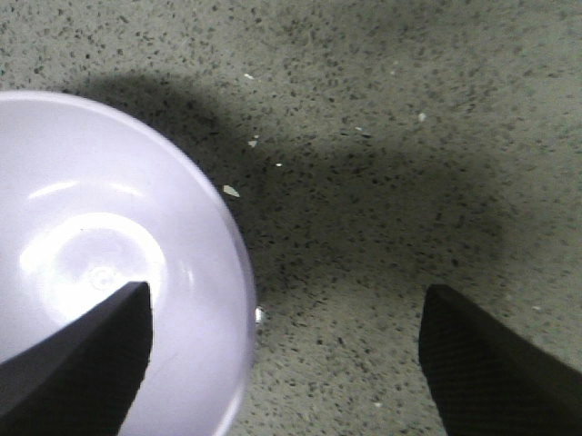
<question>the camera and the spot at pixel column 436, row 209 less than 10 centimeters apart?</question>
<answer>no</answer>
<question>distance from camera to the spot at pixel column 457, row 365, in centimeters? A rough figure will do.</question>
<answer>9 centimeters, roughly.</answer>
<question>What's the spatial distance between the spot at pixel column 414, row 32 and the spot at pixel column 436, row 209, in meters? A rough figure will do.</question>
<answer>My estimate is 0.08 meters.</answer>
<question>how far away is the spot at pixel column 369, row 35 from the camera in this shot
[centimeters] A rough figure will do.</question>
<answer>Close to 19 centimeters.</answer>
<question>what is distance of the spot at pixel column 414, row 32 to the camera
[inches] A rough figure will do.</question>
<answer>Close to 8 inches.</answer>
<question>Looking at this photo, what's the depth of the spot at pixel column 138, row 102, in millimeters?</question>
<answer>Estimated at 185 millimeters.</answer>
